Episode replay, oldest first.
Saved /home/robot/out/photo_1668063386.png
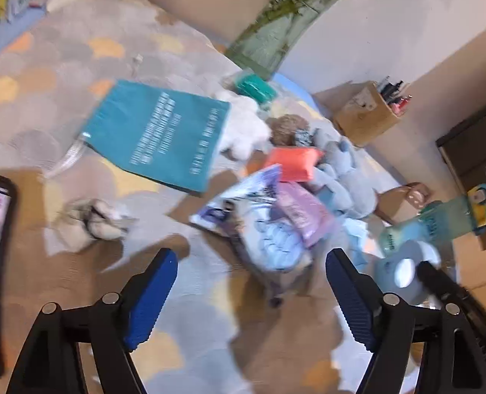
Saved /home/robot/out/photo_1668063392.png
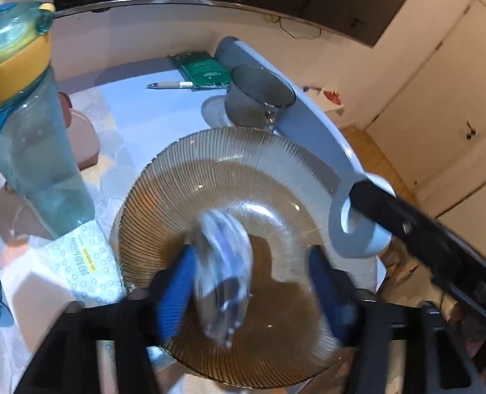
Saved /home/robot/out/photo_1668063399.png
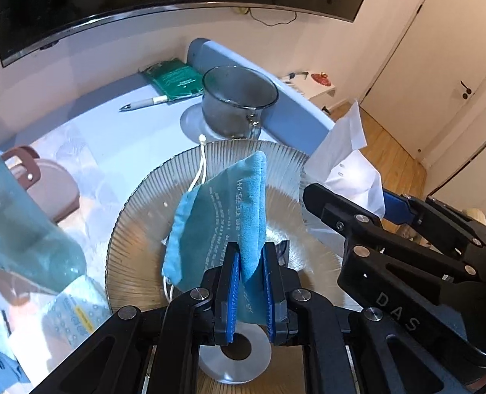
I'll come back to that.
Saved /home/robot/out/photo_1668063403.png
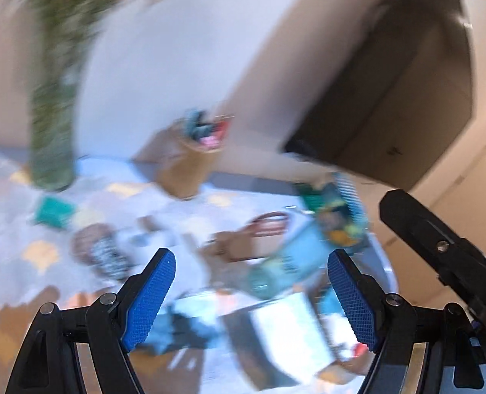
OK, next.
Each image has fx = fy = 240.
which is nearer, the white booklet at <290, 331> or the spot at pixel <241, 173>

white booklet at <290, 331>

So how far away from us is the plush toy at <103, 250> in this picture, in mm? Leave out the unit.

248

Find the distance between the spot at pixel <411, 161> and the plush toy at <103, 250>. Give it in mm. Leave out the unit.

885

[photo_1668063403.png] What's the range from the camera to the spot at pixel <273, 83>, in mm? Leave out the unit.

391

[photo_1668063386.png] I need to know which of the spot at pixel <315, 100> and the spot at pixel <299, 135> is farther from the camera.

spot at pixel <315, 100>

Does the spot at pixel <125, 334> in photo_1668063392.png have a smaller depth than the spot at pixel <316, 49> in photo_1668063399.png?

yes

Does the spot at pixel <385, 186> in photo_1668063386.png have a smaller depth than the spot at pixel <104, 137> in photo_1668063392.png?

no

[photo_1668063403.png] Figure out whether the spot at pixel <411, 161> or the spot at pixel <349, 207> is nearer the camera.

spot at pixel <349, 207>

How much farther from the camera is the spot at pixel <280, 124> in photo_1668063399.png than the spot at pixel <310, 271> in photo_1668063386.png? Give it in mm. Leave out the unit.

150

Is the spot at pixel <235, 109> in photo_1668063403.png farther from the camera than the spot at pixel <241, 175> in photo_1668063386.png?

yes

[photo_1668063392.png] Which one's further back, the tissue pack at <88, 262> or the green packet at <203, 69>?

green packet

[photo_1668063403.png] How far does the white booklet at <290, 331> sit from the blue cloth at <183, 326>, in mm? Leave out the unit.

139

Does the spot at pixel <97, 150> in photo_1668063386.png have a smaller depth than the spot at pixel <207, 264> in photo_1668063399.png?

no

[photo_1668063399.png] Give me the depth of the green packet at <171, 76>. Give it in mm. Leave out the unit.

370

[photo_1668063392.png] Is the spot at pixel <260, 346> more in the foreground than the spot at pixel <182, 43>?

yes

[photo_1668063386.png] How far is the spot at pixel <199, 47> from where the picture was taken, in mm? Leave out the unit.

301

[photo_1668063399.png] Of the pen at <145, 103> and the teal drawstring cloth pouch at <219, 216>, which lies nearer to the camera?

teal drawstring cloth pouch

